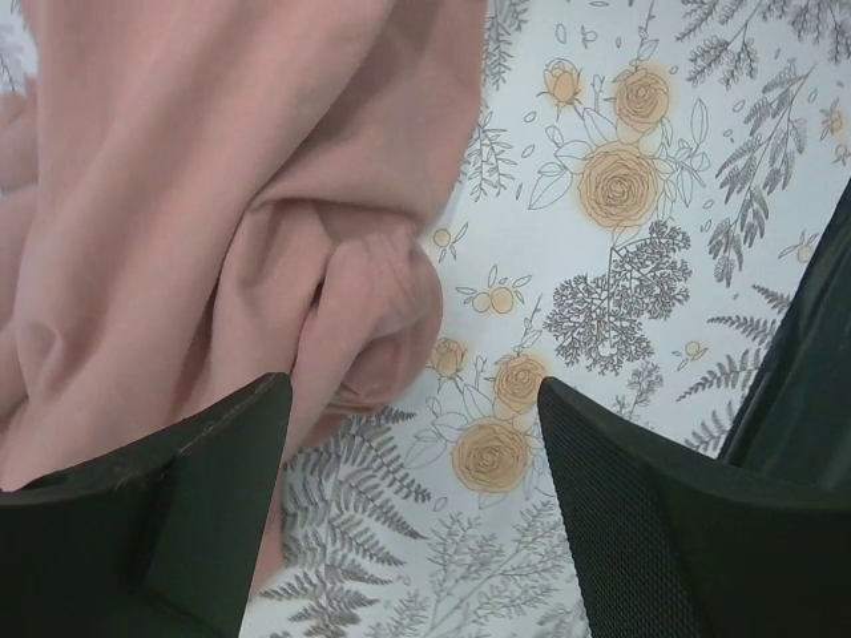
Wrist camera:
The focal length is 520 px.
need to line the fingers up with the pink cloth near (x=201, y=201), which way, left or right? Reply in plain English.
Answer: My answer: left.
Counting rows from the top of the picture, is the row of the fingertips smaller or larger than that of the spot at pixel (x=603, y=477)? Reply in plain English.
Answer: The row number is smaller for the fingertips.
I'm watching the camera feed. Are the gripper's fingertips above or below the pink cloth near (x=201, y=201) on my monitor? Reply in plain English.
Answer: The gripper's fingertips appear below the pink cloth near (x=201, y=201) in the shot.
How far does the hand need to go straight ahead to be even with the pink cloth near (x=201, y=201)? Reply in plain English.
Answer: 6.7 cm along the approach axis.
